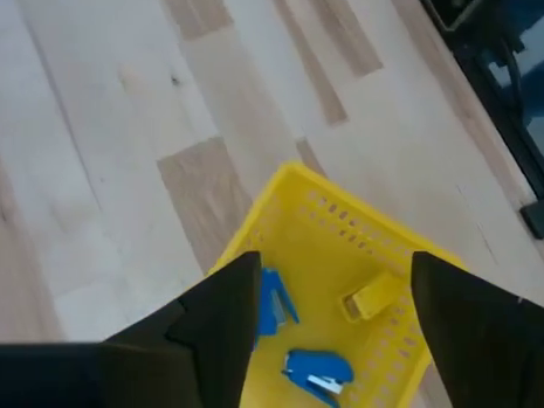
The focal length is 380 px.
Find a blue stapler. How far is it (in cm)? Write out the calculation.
Location: (318, 371)
Edges: (289, 352), (342, 386)
Apparent size = sqrt((342 - 289)^2 + (386 - 352)^2) = 63 px
Actual size: about 3.6 cm
Depth = focal length * actual size / apparent size = 380 * 3.6 / 63 = 21.7 cm
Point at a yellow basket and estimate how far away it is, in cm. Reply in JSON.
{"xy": [323, 239], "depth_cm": 24.6}
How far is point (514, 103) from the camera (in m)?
0.282
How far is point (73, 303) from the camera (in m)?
0.228
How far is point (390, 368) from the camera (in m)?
0.204
